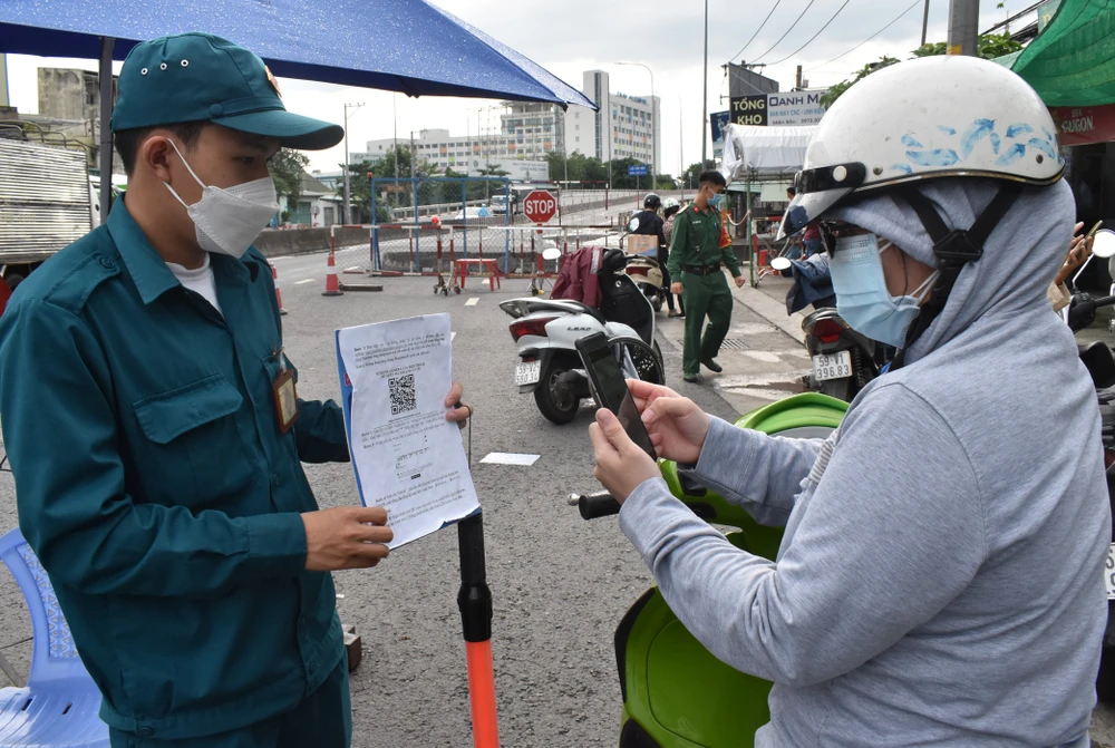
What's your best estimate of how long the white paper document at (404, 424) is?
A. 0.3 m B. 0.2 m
A.
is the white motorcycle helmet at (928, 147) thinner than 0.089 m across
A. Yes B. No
B.
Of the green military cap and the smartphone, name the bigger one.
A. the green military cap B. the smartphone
A.
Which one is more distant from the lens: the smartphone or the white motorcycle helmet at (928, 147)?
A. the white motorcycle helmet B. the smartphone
B.
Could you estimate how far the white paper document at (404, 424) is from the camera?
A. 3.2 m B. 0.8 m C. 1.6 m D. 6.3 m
C.
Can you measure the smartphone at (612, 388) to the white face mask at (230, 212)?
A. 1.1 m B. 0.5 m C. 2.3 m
B.
